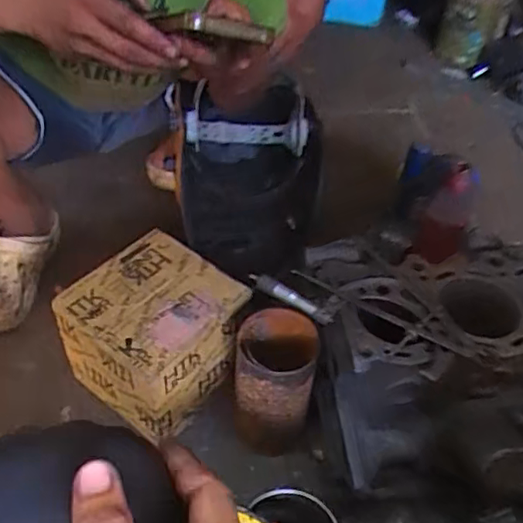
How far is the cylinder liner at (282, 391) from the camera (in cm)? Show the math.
Endpoints: (280, 307), (271, 456)
Physical size ≈ 19.1 cm
Apparent size = √((280 − 271)² + (456 − 307)²) = 149 px
Focal length ≈ 590 px
Distance = focal length × physical size / apparent size = 590 × 19.1 / 149 = 75.6 cm
